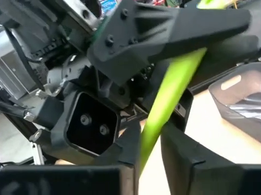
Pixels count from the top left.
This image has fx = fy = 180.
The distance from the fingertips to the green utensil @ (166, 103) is 0.8 inches.
